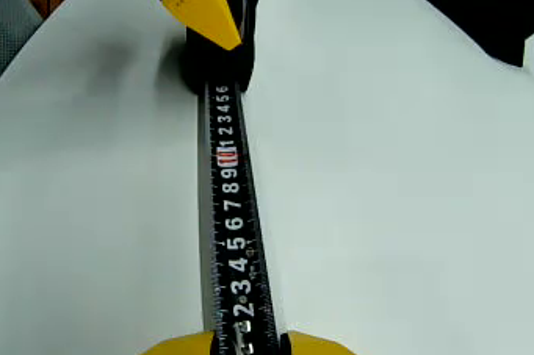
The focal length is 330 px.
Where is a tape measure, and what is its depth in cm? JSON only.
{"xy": [241, 294], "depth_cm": 11.8}
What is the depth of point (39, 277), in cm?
13.3
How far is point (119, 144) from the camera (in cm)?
19.1
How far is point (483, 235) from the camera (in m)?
0.169
